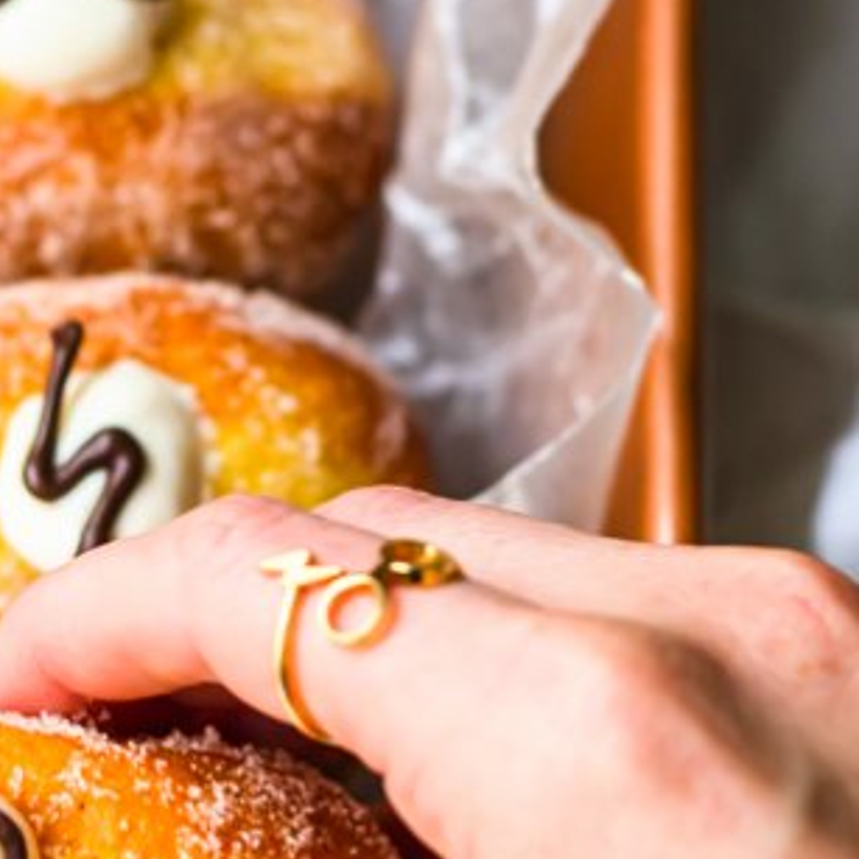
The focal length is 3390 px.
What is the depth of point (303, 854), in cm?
32.8
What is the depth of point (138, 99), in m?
0.40
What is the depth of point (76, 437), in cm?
36.6
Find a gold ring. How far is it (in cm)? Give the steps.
Pixel: (339, 597)
Edges: (272, 667), (432, 544)
Apparent span = sqrt((432 - 272)**2 + (667 - 544)**2) = 202 px
Real span ~ 1.8 cm
Distance from the camera = focal length * real span / apparent span = 3390 * 1.8 / 202 = 30.2 cm
